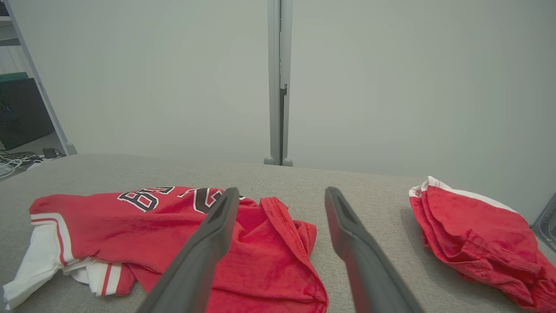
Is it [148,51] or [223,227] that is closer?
[223,227]

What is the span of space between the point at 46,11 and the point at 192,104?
625 mm

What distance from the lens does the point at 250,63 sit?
0.694 metres

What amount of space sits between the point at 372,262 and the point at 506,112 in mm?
871

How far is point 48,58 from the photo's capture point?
0.811 meters

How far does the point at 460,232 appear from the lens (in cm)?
23.2

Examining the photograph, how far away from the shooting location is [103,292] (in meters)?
0.206

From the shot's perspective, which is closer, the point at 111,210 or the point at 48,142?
the point at 111,210

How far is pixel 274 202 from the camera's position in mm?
247

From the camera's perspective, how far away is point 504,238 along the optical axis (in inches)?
9.57

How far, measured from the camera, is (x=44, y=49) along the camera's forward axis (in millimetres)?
795

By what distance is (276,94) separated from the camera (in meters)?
0.729

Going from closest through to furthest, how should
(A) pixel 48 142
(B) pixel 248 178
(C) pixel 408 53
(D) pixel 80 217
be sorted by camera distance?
(D) pixel 80 217 → (B) pixel 248 178 → (C) pixel 408 53 → (A) pixel 48 142

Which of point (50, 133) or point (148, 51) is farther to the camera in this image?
point (50, 133)

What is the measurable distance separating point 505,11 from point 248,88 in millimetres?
726

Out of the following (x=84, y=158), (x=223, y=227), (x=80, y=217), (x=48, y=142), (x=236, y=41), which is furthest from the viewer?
(x=48, y=142)

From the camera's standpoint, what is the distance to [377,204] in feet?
1.177

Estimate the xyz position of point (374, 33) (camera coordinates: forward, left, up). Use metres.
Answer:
(0.586, -0.273, 0.391)

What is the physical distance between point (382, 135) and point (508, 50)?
14.99 inches

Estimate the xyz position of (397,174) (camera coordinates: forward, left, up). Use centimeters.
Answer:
(76.9, -43.8, 0.0)

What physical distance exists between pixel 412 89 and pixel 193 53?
0.702 m

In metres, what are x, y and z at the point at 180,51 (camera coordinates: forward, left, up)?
(0.715, 0.323, 0.412)

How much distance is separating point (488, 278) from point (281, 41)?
704 millimetres
